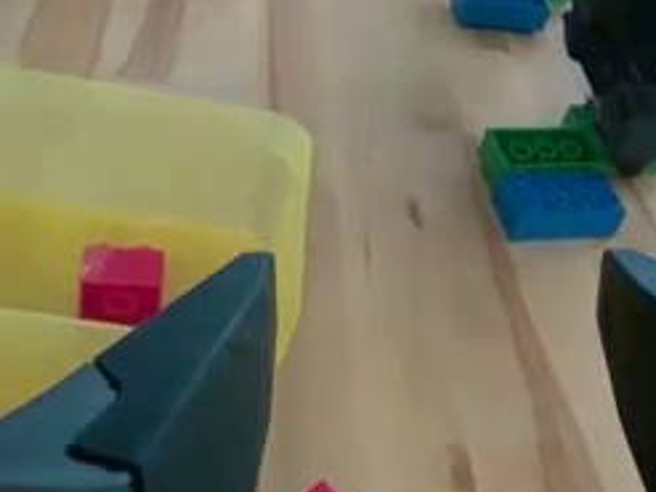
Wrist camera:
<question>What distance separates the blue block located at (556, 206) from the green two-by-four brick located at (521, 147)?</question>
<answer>~0.04 m</answer>
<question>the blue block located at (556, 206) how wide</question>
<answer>~0.04 m</answer>
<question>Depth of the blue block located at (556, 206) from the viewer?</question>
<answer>~0.45 m</answer>
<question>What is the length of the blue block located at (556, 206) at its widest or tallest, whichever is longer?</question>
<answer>~0.07 m</answer>
